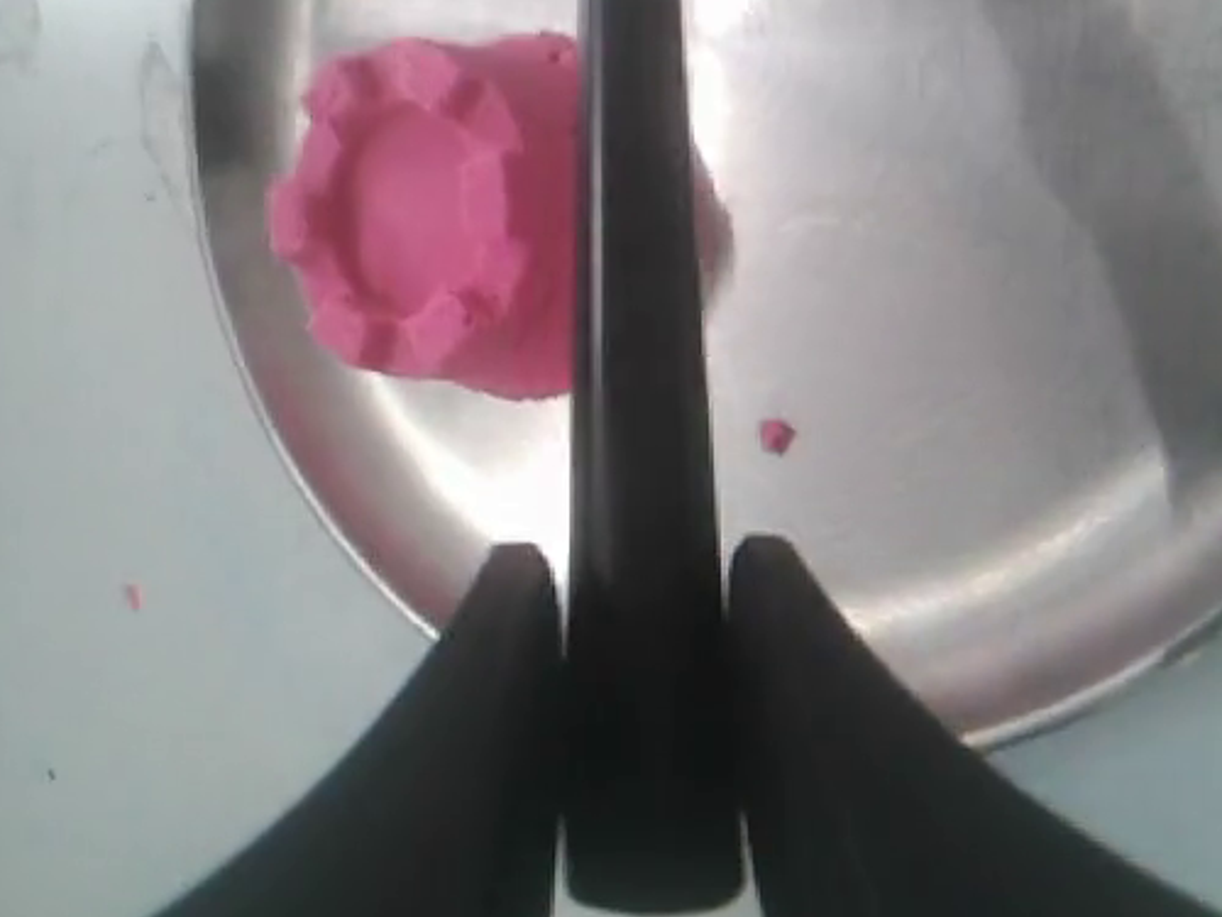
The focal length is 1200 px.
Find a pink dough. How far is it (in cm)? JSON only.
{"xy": [433, 213], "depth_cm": 22.7}
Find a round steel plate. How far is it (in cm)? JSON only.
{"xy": [1008, 551], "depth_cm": 20.1}
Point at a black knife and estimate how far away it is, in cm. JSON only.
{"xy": [639, 209], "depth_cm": 12.8}
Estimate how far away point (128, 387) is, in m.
0.345
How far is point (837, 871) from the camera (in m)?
0.069
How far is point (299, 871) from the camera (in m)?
0.071
